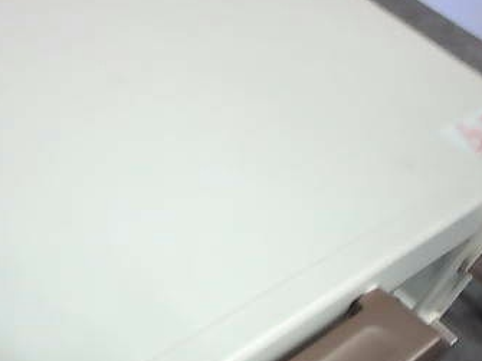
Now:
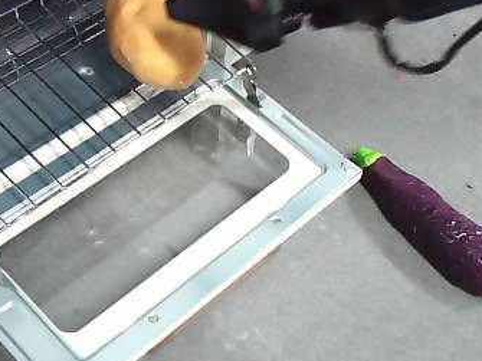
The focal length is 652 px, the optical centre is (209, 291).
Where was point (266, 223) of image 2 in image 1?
out of view
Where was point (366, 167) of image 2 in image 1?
out of view
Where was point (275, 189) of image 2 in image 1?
out of view
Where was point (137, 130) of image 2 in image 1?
out of view
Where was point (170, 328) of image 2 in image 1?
out of view
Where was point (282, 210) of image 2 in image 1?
out of view
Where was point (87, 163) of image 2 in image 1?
out of view
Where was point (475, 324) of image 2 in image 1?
out of view
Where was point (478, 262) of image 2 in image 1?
out of view
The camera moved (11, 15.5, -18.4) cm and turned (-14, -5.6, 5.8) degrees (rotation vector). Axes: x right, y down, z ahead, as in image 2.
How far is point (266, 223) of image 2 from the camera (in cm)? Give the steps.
Match in image 1: out of view, so can't triangulate
Estimated depth ≈ 48.0 cm
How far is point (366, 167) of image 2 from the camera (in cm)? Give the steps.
Match in image 1: out of view, so can't triangulate
Estimated depth ≈ 54.1 cm
